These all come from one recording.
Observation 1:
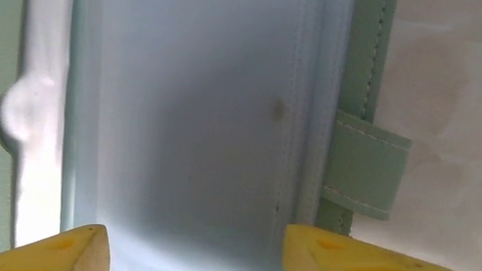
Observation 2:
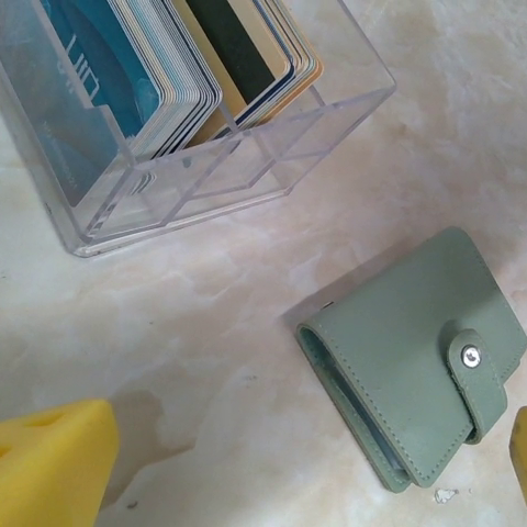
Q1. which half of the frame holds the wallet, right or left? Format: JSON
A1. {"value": "right"}

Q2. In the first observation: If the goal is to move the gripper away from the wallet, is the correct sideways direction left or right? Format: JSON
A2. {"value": "right"}

